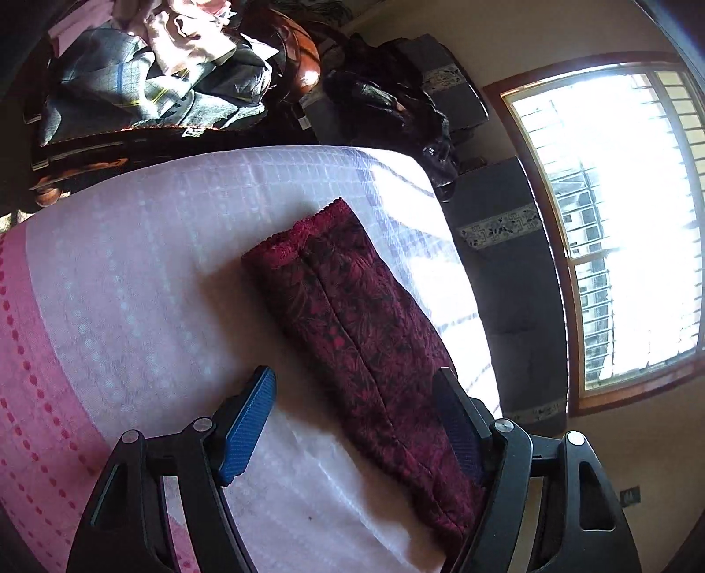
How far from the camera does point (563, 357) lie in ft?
3.391

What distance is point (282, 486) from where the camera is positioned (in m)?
0.100

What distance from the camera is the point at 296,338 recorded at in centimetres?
12.0

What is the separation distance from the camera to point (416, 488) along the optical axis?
160mm

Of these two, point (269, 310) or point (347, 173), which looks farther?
point (347, 173)

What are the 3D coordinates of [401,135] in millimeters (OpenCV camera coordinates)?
(119, -404, 580)

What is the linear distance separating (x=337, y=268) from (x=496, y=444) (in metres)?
0.103

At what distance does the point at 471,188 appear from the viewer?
100.3cm

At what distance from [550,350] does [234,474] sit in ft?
4.646

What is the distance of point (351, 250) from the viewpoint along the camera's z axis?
0.483 feet

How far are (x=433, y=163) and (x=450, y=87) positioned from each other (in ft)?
2.139

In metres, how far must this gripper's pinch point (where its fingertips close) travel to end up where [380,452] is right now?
0.059

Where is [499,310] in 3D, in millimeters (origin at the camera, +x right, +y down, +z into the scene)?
(660, 56, 1108)

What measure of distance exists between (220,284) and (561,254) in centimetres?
143.6

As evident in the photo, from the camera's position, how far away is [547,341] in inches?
41.25

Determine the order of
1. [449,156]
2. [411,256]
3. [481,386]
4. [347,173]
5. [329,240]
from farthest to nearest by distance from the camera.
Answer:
[449,156] > [481,386] > [411,256] > [347,173] > [329,240]

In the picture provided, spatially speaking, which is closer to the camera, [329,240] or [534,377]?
[329,240]

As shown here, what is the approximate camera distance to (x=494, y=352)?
43.25 inches

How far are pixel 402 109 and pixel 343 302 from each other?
2.407ft

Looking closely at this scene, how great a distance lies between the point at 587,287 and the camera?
1143 millimetres

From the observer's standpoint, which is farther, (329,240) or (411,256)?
(411,256)

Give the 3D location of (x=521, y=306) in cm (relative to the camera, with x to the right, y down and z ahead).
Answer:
(76.0, 3.5, 106.2)

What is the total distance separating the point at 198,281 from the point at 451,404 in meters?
0.109

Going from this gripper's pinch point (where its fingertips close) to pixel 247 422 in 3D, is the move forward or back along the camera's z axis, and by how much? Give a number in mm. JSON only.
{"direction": "back", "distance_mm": 54}

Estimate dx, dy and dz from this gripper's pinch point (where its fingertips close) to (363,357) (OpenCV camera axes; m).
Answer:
(0.005, -0.005, 0.006)

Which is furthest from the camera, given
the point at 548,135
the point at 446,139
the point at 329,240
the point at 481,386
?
the point at 548,135

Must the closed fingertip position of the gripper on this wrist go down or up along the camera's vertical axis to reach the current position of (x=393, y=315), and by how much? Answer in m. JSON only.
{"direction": "up", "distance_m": 0.025}
